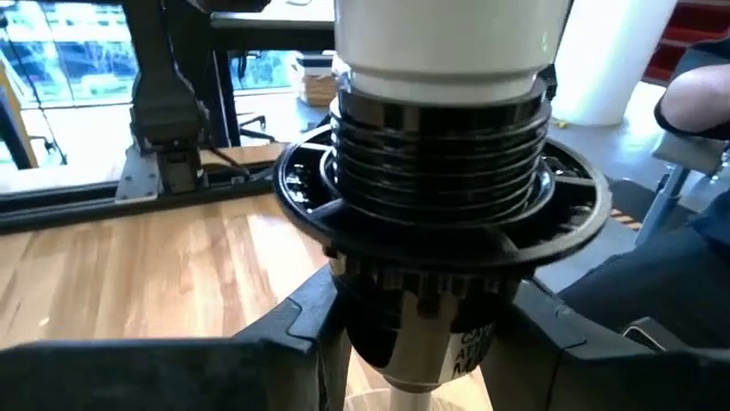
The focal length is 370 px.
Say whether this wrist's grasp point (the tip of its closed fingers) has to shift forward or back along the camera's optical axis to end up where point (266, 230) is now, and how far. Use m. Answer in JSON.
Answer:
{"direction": "forward", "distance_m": 0.377}

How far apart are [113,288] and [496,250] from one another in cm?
44.5

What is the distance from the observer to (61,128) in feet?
7.441

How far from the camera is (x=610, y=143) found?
2.507 metres

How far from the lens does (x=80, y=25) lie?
7.887 feet

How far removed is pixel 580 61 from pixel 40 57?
3.589 m

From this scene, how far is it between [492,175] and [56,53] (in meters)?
3.289

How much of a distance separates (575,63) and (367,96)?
3041mm

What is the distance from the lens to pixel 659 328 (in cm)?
32.0

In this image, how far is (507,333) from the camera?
0.241ft

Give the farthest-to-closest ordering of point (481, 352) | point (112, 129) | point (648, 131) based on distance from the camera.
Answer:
point (648, 131) > point (112, 129) > point (481, 352)

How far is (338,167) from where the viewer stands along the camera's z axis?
70 millimetres

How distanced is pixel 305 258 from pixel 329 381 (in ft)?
1.252

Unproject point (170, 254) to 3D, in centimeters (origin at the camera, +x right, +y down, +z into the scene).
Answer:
(-23.5, 5.4, 43.7)

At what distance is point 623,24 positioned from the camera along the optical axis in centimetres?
228.9

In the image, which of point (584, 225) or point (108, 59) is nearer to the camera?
point (584, 225)

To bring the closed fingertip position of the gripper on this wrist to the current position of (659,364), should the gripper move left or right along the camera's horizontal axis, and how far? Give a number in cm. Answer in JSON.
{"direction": "right", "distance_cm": 2.1}

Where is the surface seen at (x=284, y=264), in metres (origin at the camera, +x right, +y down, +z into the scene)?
(-0.099, 0.066, 0.436)

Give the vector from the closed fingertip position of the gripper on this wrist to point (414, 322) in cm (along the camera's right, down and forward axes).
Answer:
(-0.1, 0.3, -3.8)

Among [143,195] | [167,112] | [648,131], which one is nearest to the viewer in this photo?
[167,112]

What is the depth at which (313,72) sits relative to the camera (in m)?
2.752

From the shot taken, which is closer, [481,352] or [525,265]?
[525,265]

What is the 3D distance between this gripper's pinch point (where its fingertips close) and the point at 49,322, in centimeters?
40.5

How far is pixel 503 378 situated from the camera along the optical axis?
7.6 centimetres

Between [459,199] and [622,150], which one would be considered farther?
[622,150]

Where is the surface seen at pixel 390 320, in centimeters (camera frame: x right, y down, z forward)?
(0.4, 2.2, 7.3)

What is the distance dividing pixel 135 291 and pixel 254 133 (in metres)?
2.030
